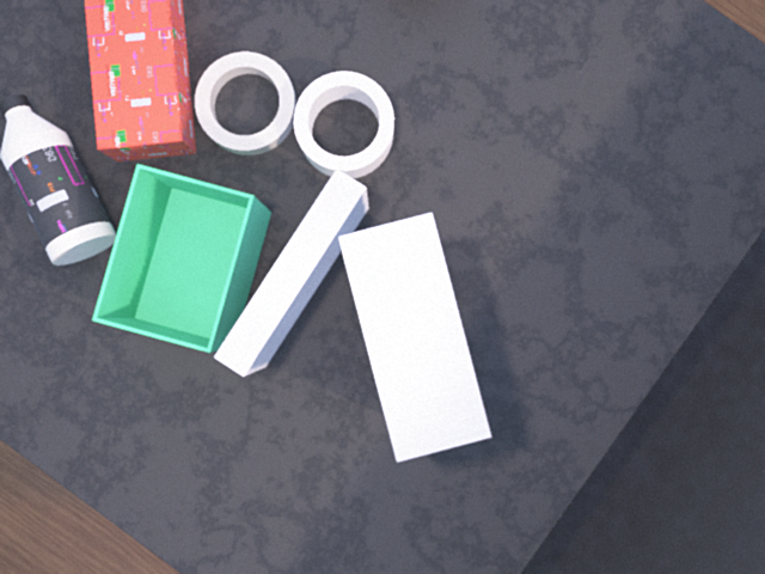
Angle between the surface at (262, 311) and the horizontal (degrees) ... 0 deg
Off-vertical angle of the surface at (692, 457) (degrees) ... 0 deg
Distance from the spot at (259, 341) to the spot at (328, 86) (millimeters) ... 280 millimeters
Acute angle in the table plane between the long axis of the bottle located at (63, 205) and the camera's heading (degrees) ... 27 deg
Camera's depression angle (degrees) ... 88 deg
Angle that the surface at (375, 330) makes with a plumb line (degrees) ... 90 deg
